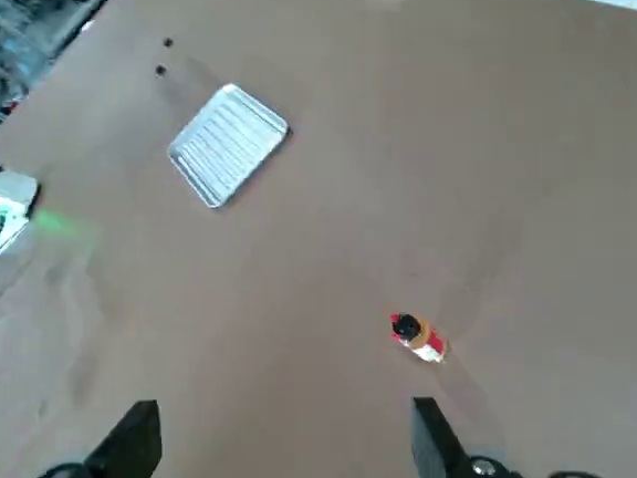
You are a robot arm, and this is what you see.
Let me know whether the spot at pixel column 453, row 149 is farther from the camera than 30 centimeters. yes
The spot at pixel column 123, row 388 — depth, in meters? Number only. 0.671
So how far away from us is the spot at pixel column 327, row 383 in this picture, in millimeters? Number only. 508
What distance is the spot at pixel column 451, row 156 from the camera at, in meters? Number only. 0.565
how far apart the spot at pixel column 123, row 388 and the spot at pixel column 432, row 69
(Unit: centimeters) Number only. 69.1
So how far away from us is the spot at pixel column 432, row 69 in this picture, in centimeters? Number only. 64.7
